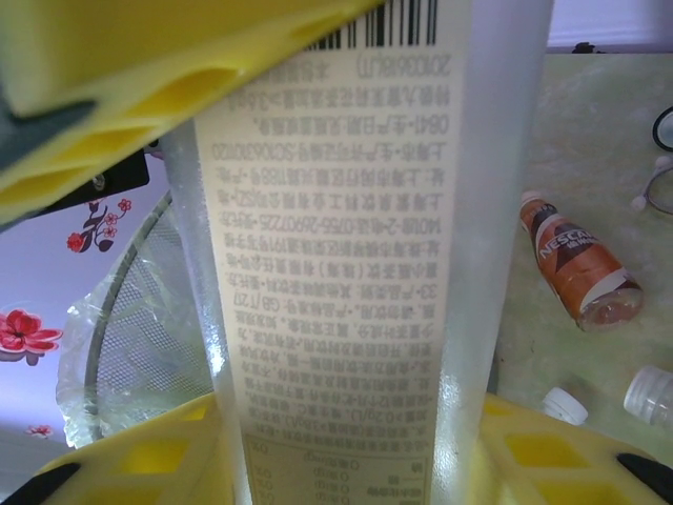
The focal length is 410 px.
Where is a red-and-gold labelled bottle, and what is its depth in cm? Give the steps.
Location: (599, 294)
Opposite edges: (546, 281), (597, 240)
Apparent span = √((597 - 546)² + (281 - 240)²) = 65 px
Physical span ≈ 5.5 cm
Depth = focal length · physical span / apparent span = 410 · 5.5 / 65 = 34.7 cm
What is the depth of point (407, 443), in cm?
6.2
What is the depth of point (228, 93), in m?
0.048
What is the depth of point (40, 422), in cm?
70.1
